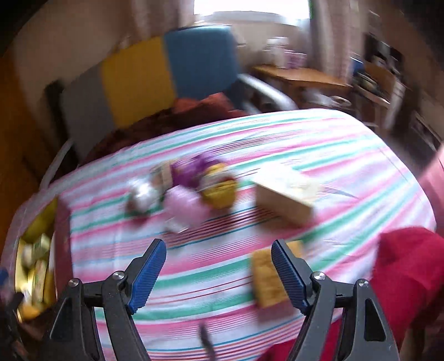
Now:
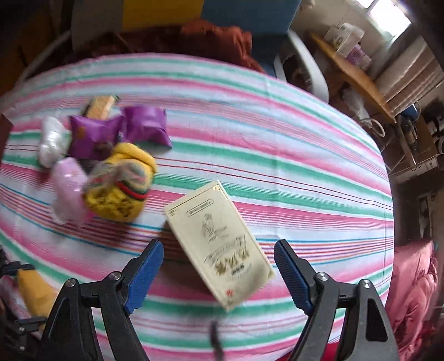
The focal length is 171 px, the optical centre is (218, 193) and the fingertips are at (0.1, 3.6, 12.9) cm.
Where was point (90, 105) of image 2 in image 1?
[160, 167]
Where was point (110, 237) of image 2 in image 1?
[219, 227]
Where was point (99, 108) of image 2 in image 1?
[169, 166]
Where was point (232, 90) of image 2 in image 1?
[241, 131]
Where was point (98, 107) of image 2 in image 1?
[168, 166]
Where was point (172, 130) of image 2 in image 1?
[225, 163]
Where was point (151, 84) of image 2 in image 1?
[191, 147]
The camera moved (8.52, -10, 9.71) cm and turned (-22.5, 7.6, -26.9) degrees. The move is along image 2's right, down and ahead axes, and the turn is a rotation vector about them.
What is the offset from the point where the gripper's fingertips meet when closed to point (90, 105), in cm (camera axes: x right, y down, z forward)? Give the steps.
Match in image 1: (160, 167)
Lens distortion: too large to triangulate
Estimated depth ≈ 16.1 cm
Right of the camera ≈ -17.6 cm
Down from the camera ≈ -12.1 cm
From the fingertips = (right, down, depth) - fingertips = (-17.6, -12.1, 16.1) - (0.1, 3.6, 12.9) = (-17.7, -15.7, 3.2) cm
If I closed now, would that point be between the fingertips? no
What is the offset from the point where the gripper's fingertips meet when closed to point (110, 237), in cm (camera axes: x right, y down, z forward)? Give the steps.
Match in image 1: (219, 227)
Lens distortion: too large to triangulate
Estimated depth ≈ 14.8 cm
Right of the camera ≈ -11.3 cm
Down from the camera ≈ 4.6 cm
From the fingertips = (right, down, depth) - fingertips = (-11.3, 4.6, 14.8) - (0.1, 3.6, 12.9) = (-11.4, 1.0, 1.9) cm
If I closed now, would that point be between the fingertips? no
